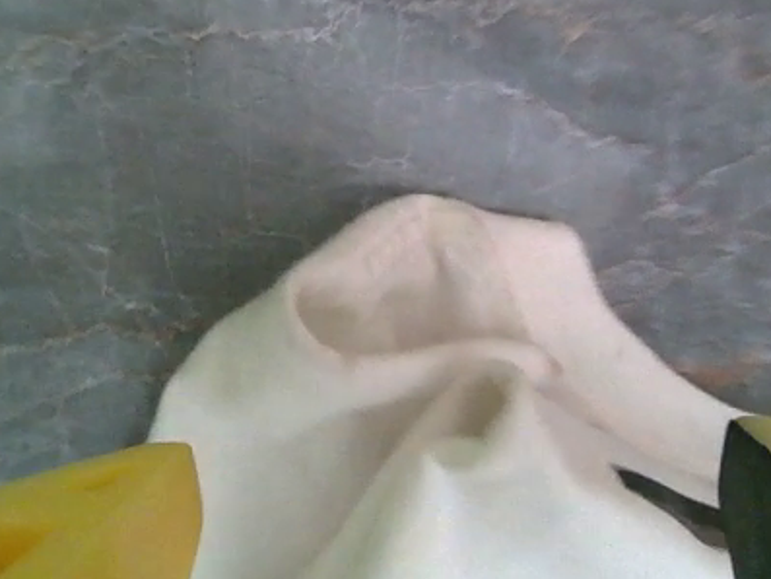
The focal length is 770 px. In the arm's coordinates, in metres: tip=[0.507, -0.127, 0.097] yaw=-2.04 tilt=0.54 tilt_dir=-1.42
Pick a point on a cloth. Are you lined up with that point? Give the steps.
Cloth: at (410, 422)
Spot straight below the gripper: (323, 316)
Gap right in the image ≈ 0.013 m
Gap up in the image ≈ -0.019 m
Image right, in the arm's axes = (cos(yaw), sin(yaw)) = (cos(-2.04), sin(-2.04)) = (-0.452, -0.892)
Image up, in the arm's axes = (-sin(yaw), cos(yaw)) = (0.892, -0.452)
Move = gap right × image right + gap up × image up = 0.013 × (-0.452, -0.892) + (-0.019) × (0.892, -0.452) = (-0.023, -0.003) m
New position = tip + move = (0.507, -0.127) + (-0.023, -0.003) = (0.484, -0.130) m
Distance to move = √((-0.023)² + (-0.003)²) = 0.023 m
Lined up (within 0.02 m)? 0.023 ≥ 0.02, so no
